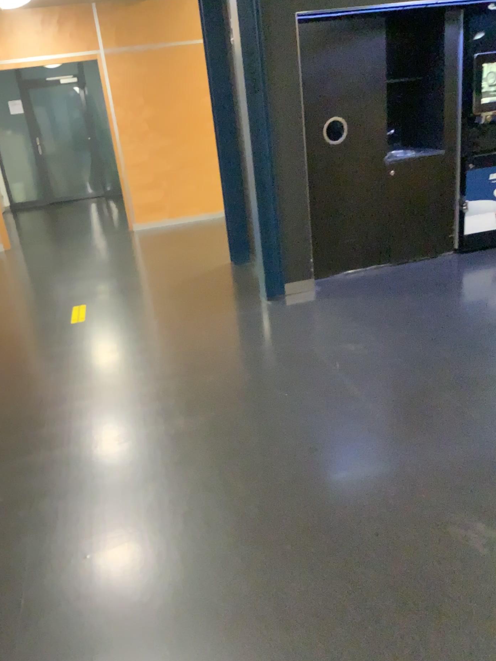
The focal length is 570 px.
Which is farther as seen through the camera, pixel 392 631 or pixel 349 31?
pixel 349 31

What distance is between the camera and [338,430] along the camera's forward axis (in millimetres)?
2555

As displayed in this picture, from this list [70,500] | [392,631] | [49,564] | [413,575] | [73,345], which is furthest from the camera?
[73,345]

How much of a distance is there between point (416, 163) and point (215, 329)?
2125mm

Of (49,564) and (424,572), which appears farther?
(49,564)

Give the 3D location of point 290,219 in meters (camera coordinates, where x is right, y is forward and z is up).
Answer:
(0.31, 4.15, 0.81)

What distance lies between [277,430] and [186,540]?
0.75m

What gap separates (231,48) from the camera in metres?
3.74

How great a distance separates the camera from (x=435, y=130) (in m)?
4.54

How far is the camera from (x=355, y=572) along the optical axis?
5.92 ft

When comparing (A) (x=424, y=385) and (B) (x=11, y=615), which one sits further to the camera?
(A) (x=424, y=385)

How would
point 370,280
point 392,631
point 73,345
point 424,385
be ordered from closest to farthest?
point 392,631
point 424,385
point 73,345
point 370,280

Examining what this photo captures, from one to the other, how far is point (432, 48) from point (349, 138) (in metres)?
0.92

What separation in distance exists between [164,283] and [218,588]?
11.1ft

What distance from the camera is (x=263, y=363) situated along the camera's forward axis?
3273mm

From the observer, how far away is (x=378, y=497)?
6.94ft

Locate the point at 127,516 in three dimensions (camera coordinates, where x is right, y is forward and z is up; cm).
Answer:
(-46, 218, -70)

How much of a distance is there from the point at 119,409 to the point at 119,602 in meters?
1.27

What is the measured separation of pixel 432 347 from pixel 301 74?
6.86ft

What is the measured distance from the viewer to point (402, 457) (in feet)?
7.61

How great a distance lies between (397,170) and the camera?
4.48 metres

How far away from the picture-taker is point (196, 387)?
10.1 feet

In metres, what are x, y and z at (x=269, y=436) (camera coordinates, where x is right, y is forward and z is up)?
(0.09, 2.59, -0.48)
